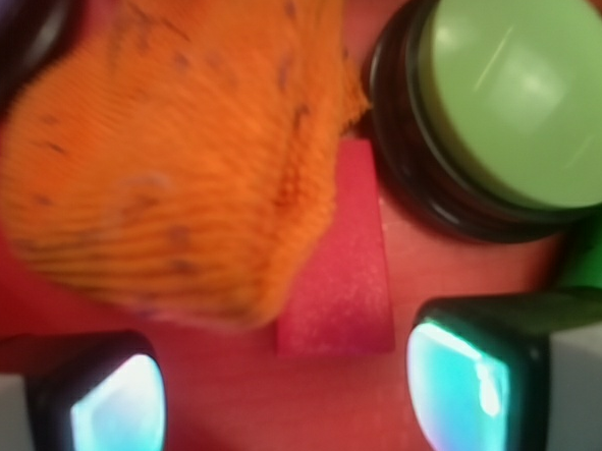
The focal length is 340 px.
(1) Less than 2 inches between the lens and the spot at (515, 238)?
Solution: no
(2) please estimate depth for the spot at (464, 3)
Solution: 8.2 centimetres
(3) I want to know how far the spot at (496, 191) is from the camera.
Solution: 8.3 centimetres
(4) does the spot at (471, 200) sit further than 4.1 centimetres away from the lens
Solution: yes
